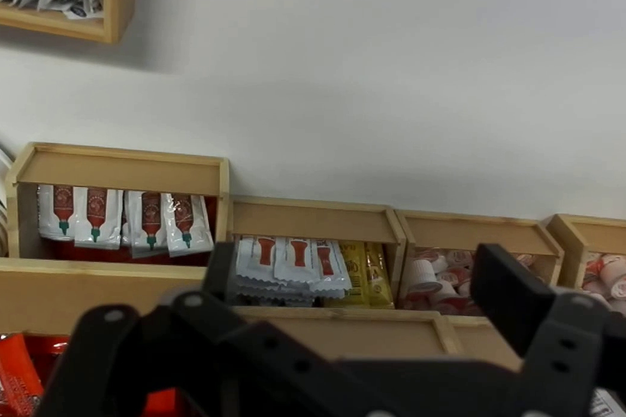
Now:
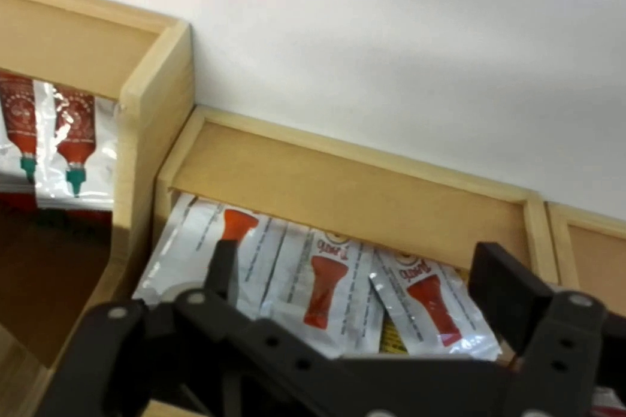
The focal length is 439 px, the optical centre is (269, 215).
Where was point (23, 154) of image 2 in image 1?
[148, 235]
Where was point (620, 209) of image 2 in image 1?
[424, 206]
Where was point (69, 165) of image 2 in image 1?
[182, 233]
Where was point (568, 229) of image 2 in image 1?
[405, 219]
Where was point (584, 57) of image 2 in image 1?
[389, 149]
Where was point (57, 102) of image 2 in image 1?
[173, 203]
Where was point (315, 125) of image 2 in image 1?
[287, 195]
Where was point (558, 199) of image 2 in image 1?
[399, 207]
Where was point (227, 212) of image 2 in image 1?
[259, 240]
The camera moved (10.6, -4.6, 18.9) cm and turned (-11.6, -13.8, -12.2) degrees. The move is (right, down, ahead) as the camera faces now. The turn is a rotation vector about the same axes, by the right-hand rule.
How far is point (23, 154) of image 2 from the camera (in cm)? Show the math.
In image 1: (148, 235)
Lens distortion: small
With the camera's turn undone = (148, 235) rotated by (11.6, 13.8, 12.2) degrees = (263, 132)
Shift in x = 263 − 23 = 240 px
Pixels from centre = 263 − 269 = -6 px
Depth = (focal length × move right − pixels from centre × move ahead) ÷ shift = (439 × 10.6 − (-6) × 18.9) ÷ 240 = (4653.4 − (-113.4)) ÷ 240 = 4766.8 ÷ 240 = 19.9 cm
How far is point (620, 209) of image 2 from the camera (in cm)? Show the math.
In image 1: (424, 206)
Lens distortion: small
With the camera's turn undone = (424, 206) rotated by (11.6, 13.8, 12.2) degrees = (569, 160)
Shift in x = 569 − 620 = -51 px
Pixels from centre = 569 − 269 = 300 px
Depth = (focal length × move right − pixels from centre × move ahead) ÷ shift = (439 × 10.6 − 300 × 18.9) ÷ (-51) = (4653.4 − 5670) ÷ (-51) = -1016.6 ÷ (-51) = 19.9 cm
